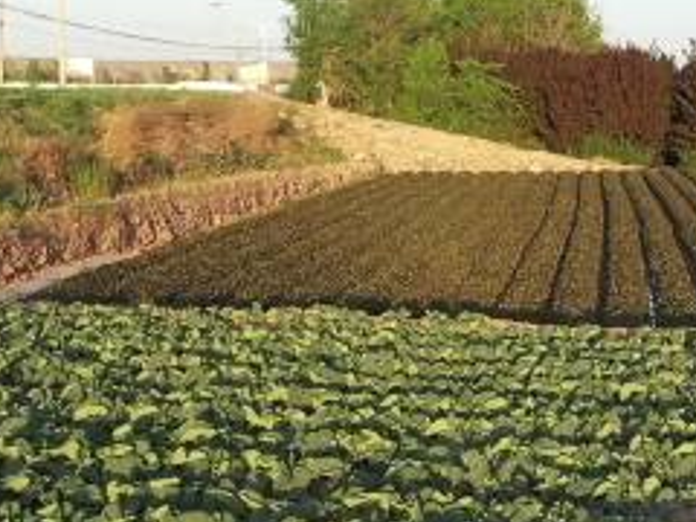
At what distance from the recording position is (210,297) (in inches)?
559

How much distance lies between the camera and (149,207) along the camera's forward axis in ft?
71.7

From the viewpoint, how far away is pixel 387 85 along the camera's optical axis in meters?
49.9

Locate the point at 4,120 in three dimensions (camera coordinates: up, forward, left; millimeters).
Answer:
(3051, 29860, 7285)

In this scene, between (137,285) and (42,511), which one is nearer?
(42,511)

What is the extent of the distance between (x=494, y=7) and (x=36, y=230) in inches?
1989

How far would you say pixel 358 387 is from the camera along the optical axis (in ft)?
26.8

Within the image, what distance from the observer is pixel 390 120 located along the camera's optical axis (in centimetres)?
4500

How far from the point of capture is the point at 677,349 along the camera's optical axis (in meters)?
9.02

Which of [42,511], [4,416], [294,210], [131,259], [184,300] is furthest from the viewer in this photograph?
[294,210]

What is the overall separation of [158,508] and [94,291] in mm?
9320

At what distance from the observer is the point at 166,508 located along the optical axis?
18.6 ft

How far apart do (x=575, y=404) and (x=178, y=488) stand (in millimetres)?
2460

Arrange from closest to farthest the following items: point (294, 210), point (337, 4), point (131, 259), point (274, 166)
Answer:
1. point (131, 259)
2. point (294, 210)
3. point (274, 166)
4. point (337, 4)

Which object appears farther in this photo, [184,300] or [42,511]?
[184,300]

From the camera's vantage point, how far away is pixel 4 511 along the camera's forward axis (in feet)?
18.9

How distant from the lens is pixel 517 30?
201ft

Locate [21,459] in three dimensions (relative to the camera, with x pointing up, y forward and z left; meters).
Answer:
(-0.95, 6.60, 1.53)

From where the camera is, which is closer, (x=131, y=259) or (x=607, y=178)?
(x=131, y=259)

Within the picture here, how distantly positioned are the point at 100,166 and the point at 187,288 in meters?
11.9

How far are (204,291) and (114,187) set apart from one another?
1184 centimetres

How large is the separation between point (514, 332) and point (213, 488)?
470cm

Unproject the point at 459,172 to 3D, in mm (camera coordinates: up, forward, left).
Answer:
(2355, 34672, -2972)
